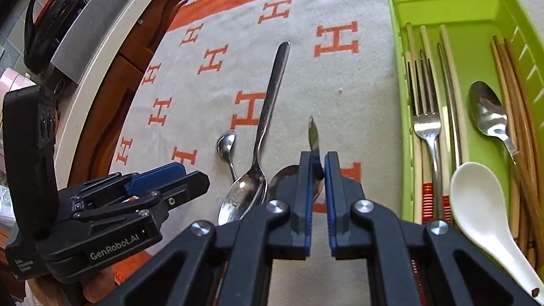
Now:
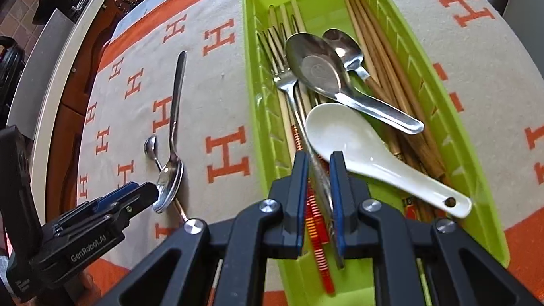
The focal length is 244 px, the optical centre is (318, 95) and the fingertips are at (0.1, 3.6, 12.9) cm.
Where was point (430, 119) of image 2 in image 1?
out of view
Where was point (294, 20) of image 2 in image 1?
[444, 52]
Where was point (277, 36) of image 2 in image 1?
[422, 67]
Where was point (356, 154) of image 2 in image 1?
[485, 227]
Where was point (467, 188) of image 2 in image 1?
out of view
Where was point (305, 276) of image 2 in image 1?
out of view
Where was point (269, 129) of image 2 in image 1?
[405, 183]
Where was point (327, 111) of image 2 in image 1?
[469, 173]
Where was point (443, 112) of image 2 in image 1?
out of view
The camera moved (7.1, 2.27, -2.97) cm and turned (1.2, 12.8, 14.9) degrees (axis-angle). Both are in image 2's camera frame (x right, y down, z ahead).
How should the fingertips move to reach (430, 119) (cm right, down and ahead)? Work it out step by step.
Same point in image 1: out of view, so can't triangulate
Depth by eye ~ 15.3 cm
Right of the camera ~ 7.7 cm
Down from the camera ~ 1.6 cm
Offset = (right, down, depth) - fingertips = (7.7, 1.6, 15.3) - (0.1, 3.6, 12.9) = (7.6, -2.0, 2.4) cm
Is that point where the fingertips would close? no
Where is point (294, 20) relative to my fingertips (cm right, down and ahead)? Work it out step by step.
Same point in image 1: (444, 52)
Lens distortion: too large to triangulate
Depth by eye ~ 24.1 cm
Right of the camera ~ -2.4 cm
Down from the camera ~ -7.7 cm
Offset = (right, down, depth) - fingertips = (-2.4, -7.7, 24.1) - (0.1, 3.6, 12.9) = (-2.5, -11.3, 11.2) cm
Is that point where the fingertips would close? no
